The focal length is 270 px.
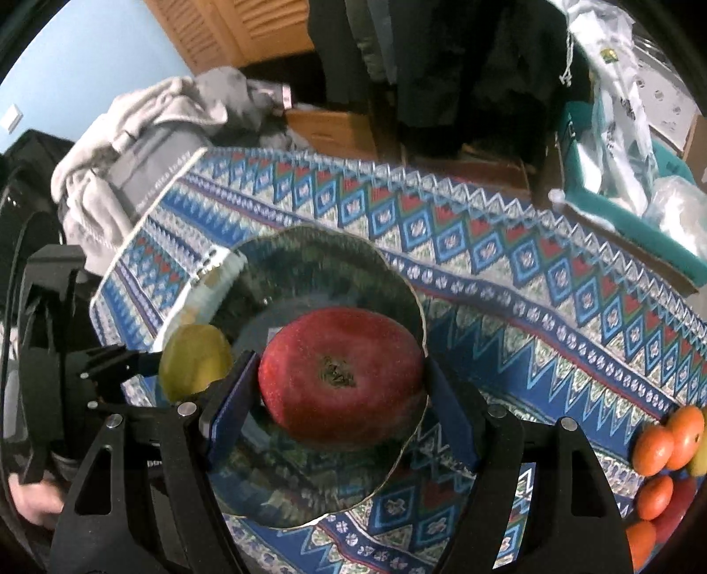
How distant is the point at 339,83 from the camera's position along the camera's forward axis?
0.43 metres

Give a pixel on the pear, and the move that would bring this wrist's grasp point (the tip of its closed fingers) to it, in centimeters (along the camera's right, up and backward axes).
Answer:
(195, 360), offset (-9.9, -1.3, -2.9)

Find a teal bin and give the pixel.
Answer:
(616, 211)

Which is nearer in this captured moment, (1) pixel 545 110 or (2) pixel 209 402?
(2) pixel 209 402

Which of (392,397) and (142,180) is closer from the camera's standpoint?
(392,397)

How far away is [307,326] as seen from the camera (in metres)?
0.10

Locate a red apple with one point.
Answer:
(340, 380)

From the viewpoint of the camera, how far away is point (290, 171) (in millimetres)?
322

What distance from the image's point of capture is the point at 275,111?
718 mm

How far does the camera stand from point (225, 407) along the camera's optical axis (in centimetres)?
7.4

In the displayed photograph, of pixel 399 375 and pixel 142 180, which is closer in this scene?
pixel 399 375

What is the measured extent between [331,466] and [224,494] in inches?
4.20

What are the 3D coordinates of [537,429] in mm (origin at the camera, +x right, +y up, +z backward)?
(62, -46, -61)

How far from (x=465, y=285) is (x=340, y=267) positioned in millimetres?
114

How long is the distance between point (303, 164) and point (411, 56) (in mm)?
235

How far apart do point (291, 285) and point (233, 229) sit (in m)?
0.14

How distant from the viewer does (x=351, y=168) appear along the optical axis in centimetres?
28.7

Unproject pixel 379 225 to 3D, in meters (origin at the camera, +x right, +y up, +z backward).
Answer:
(0.037, 0.058, -0.258)

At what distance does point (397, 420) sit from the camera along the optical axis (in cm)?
9.3

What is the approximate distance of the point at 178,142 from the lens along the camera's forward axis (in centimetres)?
41.4
